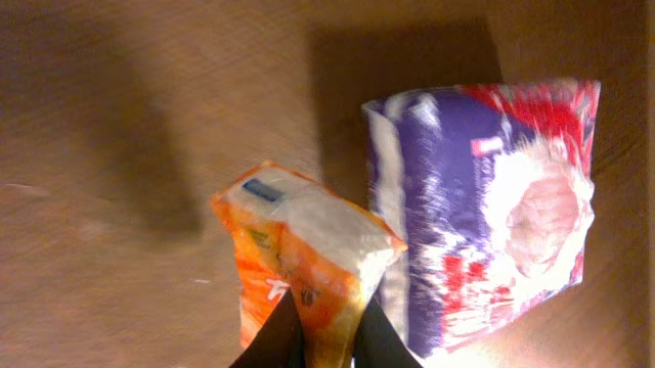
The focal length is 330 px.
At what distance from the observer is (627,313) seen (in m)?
0.355

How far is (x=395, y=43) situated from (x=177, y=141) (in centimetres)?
12.0

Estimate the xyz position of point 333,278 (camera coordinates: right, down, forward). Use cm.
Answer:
(0.2, 2.0, 7.0)

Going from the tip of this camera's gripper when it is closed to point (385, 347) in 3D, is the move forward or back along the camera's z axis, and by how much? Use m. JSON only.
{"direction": "back", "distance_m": 0.033}

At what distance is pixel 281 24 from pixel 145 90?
0.066 metres

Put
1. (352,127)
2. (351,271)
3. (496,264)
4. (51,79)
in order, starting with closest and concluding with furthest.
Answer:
(351,271) < (51,79) < (496,264) < (352,127)

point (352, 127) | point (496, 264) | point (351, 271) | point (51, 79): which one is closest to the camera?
point (351, 271)

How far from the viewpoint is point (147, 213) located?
144mm

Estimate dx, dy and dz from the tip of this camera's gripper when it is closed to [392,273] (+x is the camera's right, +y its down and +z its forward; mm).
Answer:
(33, 9, 66)

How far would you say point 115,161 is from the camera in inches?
5.33

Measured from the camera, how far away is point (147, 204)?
5.65 inches

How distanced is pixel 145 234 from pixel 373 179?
0.352 ft

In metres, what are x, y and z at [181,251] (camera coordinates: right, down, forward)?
(-0.066, 0.032, 0.153)

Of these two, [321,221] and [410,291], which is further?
[410,291]

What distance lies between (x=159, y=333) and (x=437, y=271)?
0.438 feet

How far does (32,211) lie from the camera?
5.01 inches

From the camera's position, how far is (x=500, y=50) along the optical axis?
0.207m

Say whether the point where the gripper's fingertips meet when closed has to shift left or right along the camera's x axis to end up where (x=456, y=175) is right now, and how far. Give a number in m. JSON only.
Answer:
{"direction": "right", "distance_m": 0.056}

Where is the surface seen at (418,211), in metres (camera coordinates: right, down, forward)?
(0.041, 0.012, 0.144)

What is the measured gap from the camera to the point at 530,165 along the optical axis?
14.9 centimetres

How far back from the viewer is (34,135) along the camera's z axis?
12.3cm

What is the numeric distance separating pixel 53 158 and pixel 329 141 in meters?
0.116

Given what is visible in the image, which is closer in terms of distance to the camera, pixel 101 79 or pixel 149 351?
pixel 101 79

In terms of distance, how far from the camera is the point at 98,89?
12.8 cm

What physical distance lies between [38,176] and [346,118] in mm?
133

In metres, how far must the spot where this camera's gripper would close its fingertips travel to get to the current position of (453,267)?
0.079

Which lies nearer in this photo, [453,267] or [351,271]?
[351,271]
